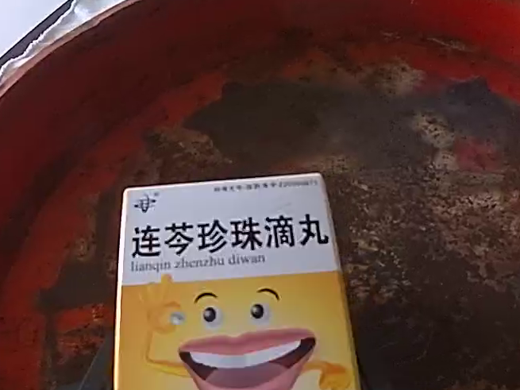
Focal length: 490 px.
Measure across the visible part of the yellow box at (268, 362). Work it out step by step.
Actual size ≈ 4.9 cm
Opposite edges: (114, 375), (353, 355)
Size in the image = √((353 - 114)² + (375 - 355)²) = 240 px
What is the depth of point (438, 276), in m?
0.150
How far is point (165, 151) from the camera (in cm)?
18.3
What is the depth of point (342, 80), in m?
0.201
